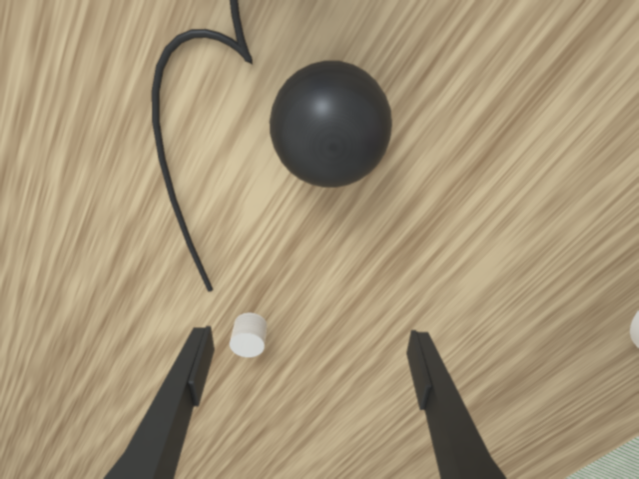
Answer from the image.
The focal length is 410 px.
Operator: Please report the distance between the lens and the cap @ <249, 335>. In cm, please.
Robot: 32.1
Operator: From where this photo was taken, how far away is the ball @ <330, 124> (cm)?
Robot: 19.0
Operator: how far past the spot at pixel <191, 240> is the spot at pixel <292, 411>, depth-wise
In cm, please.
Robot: 11.4
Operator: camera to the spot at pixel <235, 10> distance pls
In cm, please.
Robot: 21.8
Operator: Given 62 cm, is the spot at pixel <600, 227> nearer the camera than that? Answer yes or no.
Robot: Yes
